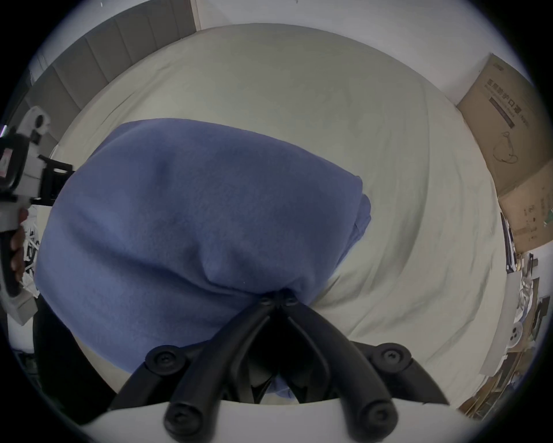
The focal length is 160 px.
depth at the spot at [296, 302]	3.3 inches
lens-to-spot at [318, 135] distance	4.7 inches
est. distance the spot at [296, 302] to the spot at [183, 224]	3.2 inches
the spot at [248, 237] depth from viewpoint	3.5 inches
3D dist the spot at [309, 195] to the spot at [334, 201]	0.7 inches
camera-to-spot at [340, 172] distance	4.0 inches
the spot at [248, 237] → the spot at [340, 172] length	2.8 inches
the spot at [309, 195] z distance from camera	3.7 inches
